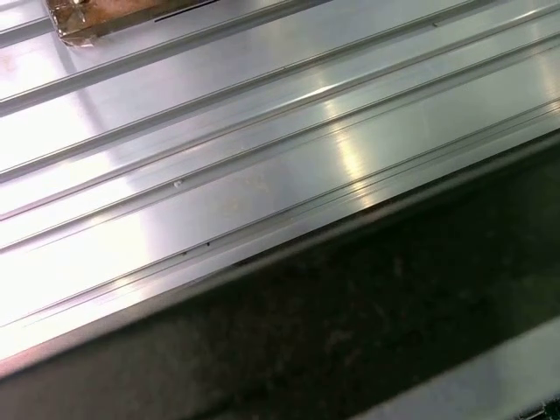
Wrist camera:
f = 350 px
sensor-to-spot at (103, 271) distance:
7.7 inches
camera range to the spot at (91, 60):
7.9 inches
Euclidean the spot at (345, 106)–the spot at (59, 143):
6.7 inches
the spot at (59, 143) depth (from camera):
7.8 inches
